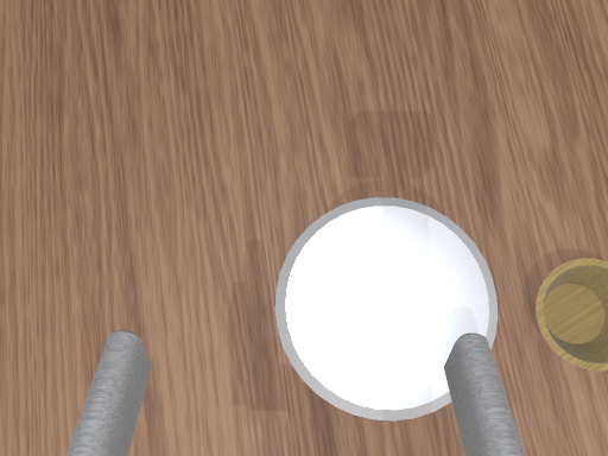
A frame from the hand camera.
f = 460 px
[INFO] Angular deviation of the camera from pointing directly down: 12°
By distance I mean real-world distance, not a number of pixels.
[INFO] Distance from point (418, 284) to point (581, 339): 148 millimetres
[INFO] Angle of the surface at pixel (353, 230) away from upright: 90°
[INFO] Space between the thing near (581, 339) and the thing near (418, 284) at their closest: 46 millimetres
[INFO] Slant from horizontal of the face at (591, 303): 1°
